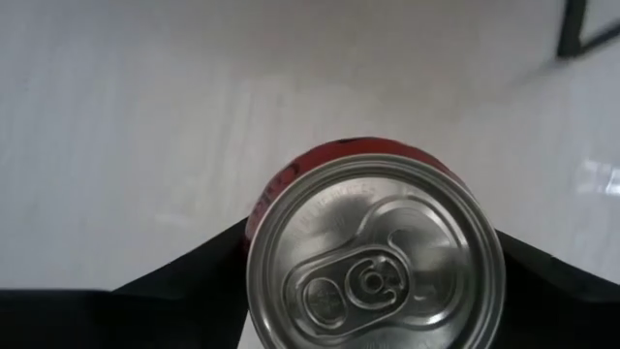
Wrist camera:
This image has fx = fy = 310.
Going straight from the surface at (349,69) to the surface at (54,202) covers 198 millimeters.
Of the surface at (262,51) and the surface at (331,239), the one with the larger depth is the surface at (262,51).
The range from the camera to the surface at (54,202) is 192 millimeters.
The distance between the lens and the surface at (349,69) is 188 millimeters.
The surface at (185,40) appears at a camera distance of 191 millimeters.
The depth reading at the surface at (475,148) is 186 millimeters.
